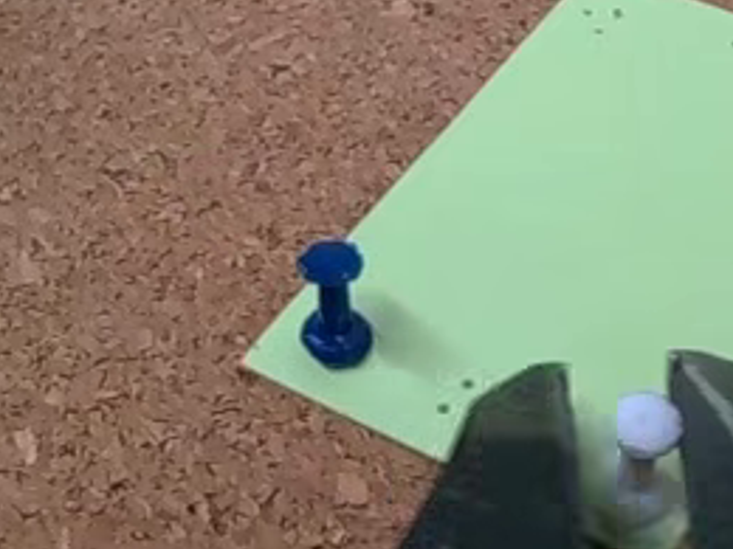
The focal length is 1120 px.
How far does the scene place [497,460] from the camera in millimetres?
79

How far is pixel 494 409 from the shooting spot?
0.087 meters

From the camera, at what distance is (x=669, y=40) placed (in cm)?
13.9

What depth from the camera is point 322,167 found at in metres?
0.136

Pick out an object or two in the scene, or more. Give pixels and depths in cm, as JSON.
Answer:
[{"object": "green note", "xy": [641, 206], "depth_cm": 12.3}, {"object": "blue pushpin", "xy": [331, 311], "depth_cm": 11.3}, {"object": "white pushpin", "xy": [641, 429], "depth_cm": 9.1}]

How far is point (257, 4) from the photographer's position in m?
0.159

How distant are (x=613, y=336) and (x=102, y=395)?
0.053 metres

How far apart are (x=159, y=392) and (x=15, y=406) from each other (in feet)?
0.050

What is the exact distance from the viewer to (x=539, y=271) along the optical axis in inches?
4.72

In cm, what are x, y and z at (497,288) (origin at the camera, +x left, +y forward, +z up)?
(-1.4, 11.9, -0.2)

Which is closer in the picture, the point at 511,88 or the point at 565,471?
the point at 565,471

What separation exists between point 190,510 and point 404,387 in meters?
0.024

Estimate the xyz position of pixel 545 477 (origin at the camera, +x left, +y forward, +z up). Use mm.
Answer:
(-13, 77, -14)

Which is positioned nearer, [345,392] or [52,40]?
[345,392]

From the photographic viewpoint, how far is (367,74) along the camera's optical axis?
14.6cm

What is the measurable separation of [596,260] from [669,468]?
0.027 metres

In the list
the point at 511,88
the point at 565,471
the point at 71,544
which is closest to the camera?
the point at 565,471

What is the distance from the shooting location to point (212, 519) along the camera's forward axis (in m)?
0.108
